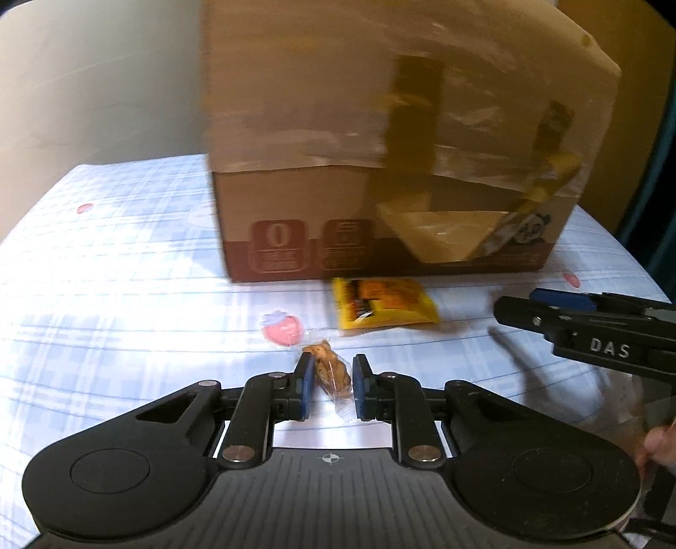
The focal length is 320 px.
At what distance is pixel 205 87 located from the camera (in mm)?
128

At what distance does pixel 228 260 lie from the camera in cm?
21.2

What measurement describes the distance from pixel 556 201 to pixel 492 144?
0.336 ft

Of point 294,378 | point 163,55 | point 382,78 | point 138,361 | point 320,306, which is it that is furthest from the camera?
point 163,55

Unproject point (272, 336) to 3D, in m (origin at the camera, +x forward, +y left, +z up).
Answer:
(0.198, 0.040, -0.033)

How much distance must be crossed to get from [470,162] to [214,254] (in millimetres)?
208

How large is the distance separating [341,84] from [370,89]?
0.016 m

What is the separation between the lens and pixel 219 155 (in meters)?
0.157

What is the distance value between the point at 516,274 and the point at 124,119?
1.123 m

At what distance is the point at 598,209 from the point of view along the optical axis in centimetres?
49.2

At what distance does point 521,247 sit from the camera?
24.8 centimetres

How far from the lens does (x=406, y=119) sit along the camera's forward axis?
155mm

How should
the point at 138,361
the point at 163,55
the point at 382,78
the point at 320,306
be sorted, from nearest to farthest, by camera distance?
the point at 382,78
the point at 138,361
the point at 320,306
the point at 163,55

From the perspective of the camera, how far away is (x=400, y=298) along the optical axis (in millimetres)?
216

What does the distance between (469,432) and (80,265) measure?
1.044ft

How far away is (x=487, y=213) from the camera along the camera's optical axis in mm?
169

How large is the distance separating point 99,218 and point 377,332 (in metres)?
0.322

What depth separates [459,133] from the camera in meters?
0.162

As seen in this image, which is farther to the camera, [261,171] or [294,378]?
[261,171]

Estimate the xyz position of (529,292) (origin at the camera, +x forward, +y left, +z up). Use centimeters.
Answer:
(25.3, -18.1, -0.7)

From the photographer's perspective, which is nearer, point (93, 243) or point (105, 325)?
point (105, 325)

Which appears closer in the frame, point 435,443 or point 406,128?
point 435,443

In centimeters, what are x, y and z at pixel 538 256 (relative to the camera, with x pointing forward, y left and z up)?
(26.2, -20.0, 2.8)
